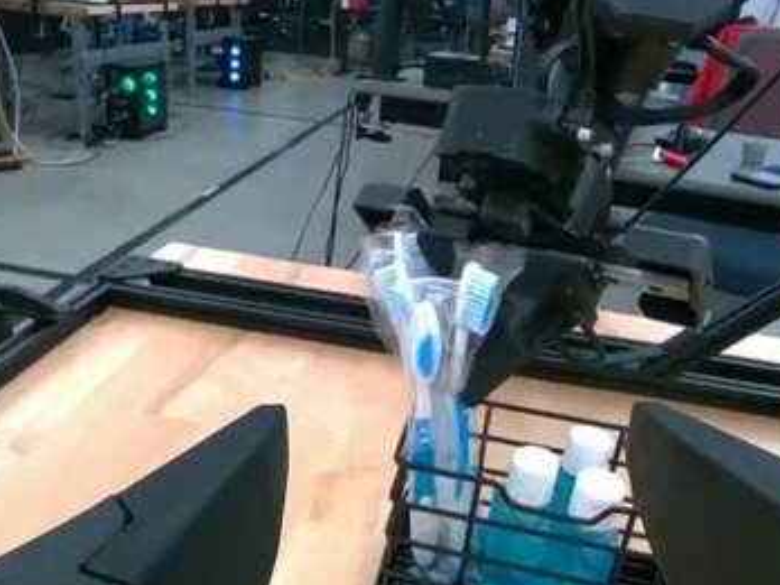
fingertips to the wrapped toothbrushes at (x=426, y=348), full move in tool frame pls 0.005 m right, 0.061 m down, 0.168 m forward
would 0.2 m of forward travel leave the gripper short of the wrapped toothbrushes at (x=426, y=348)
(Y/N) N
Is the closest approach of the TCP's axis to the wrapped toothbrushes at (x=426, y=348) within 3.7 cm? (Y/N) N
